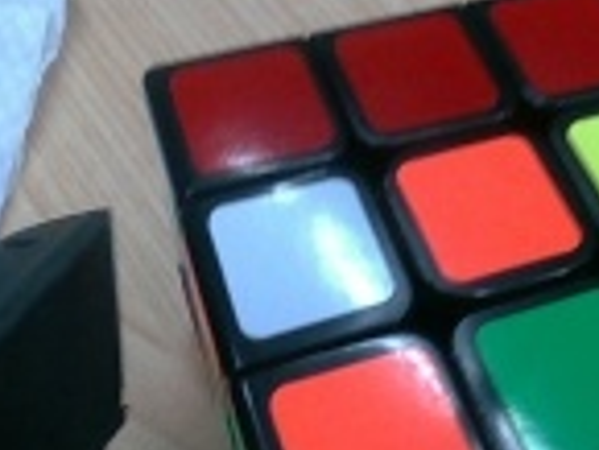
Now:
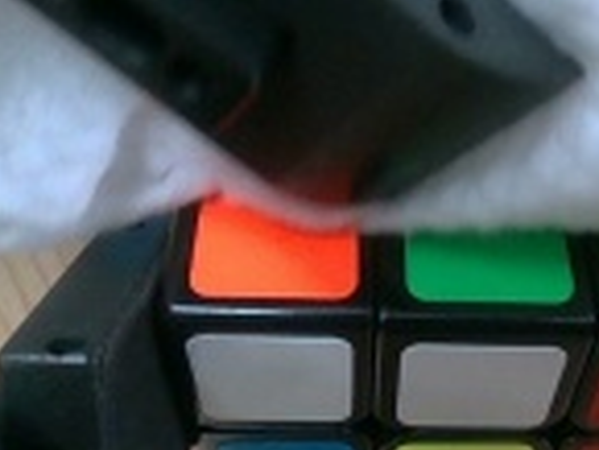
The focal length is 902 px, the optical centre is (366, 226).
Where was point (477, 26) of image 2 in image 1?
moved
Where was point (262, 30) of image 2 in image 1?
moved
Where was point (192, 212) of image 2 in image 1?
on the gripper
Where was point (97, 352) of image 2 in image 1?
on the gripper
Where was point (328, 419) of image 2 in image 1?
on the gripper
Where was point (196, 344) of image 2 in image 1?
on the gripper
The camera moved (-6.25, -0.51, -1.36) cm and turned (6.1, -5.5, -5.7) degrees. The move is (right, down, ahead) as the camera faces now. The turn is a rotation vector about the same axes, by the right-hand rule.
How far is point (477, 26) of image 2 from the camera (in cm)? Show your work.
Same point in image 1: it moved, so can't triangulate
Depth by eye ≈ 5.2 cm
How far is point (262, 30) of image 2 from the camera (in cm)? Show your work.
Same point in image 1: it moved, so can't triangulate
Depth by eye ≈ 5.2 cm
